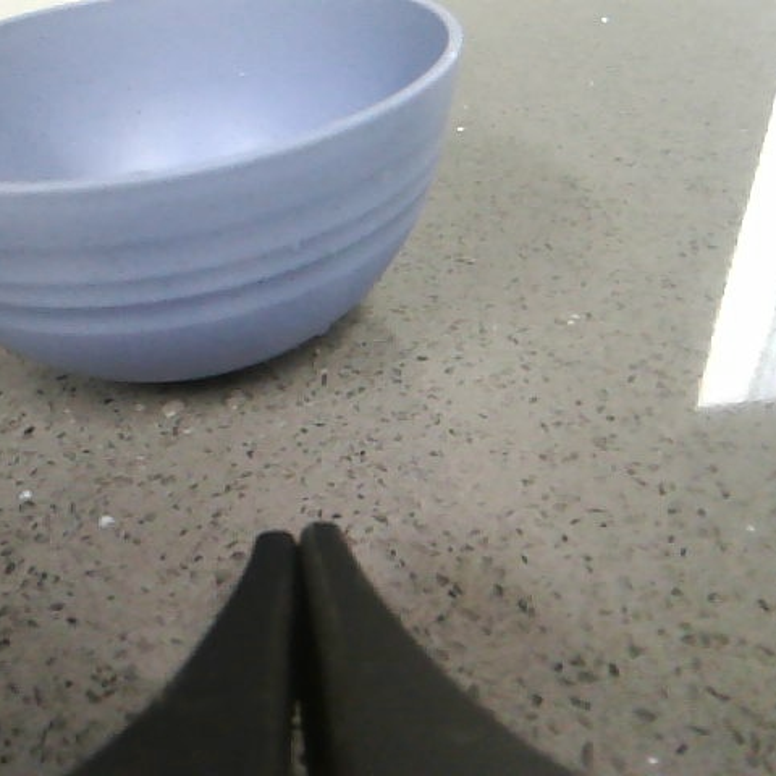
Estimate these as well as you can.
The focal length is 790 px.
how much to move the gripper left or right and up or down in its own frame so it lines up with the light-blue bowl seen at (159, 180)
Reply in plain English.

The in-plane displacement from the gripper axis to the light-blue bowl seen at (159, 180) amounts to 2.4 centimeters to the left and 5.4 centimeters up.

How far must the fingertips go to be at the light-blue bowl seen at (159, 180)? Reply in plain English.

The distance separating the light-blue bowl seen at (159, 180) from the fingertips is 7.0 centimeters.

